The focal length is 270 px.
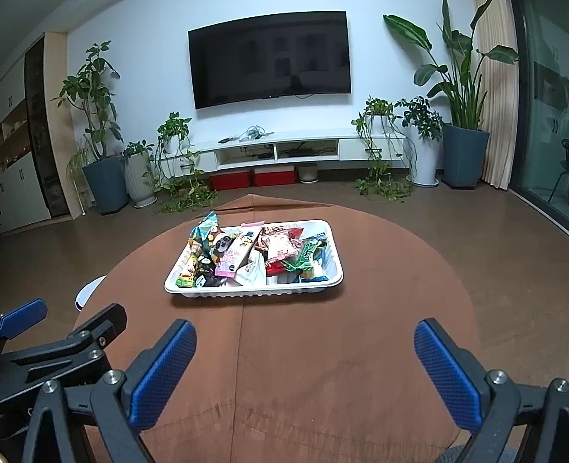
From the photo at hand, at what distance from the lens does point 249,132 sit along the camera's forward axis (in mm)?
2175

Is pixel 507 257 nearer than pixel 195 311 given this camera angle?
No

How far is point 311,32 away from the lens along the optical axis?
68.76 inches

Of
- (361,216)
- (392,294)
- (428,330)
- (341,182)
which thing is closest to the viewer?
(428,330)

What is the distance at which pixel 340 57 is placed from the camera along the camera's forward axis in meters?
1.845

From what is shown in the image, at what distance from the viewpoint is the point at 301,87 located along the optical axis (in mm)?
2001

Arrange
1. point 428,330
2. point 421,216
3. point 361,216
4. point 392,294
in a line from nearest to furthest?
point 428,330 < point 392,294 < point 361,216 < point 421,216

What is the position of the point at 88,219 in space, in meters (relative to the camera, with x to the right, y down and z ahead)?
(-2.146, -0.162, 2.333)

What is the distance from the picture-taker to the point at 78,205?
2372 millimetres

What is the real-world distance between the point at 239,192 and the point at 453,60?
228.5 centimetres

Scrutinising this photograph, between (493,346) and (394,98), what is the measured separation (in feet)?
6.743

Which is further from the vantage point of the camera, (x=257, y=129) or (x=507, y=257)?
(x=257, y=129)

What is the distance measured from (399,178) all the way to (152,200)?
87.55 inches

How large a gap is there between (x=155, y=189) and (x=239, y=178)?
81.0 centimetres

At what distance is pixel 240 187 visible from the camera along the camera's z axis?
2313 millimetres

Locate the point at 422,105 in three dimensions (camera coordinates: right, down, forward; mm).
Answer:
(1104, -1046, 1795)

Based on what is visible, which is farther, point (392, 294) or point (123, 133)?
point (123, 133)

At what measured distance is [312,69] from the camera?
1911 mm

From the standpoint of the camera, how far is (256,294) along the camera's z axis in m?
0.396

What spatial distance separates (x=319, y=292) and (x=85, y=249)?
84.21 inches

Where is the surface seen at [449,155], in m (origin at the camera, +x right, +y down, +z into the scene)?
(1.397, -0.668, 1.907)

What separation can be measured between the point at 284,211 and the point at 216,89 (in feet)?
6.213

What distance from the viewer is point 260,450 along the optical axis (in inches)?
7.46
